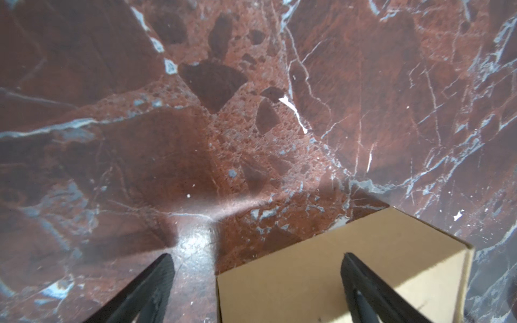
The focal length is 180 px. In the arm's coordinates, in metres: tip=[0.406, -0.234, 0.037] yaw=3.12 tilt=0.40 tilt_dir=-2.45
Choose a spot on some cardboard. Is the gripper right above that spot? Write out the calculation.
Cardboard: pixel (286, 287)
Spot straight below the gripper: (243, 235)
Gap right in the image ≈ 0.017 m
Gap up in the image ≈ -0.017 m
Image right, in the arm's axes = (cos(yaw), sin(yaw)) = (cos(3.12), sin(3.12)) = (-1.000, 0.022)
Image up, in the arm's axes = (-sin(yaw), cos(yaw)) = (-0.022, -1.000)
Move = gap right × image right + gap up × image up = 0.017 × (-1.000, 0.022) + (-0.017) × (-0.022, -1.000) = (-0.017, 0.017) m
Goal = tip + move = (0.406, -0.234) + (-0.017, 0.017) = (0.389, -0.217) m
Length of the move = √((-0.017)² + 0.017²) = 0.024 m
Lined up (within 0.02 m)? 0.024 ≥ 0.02, so no
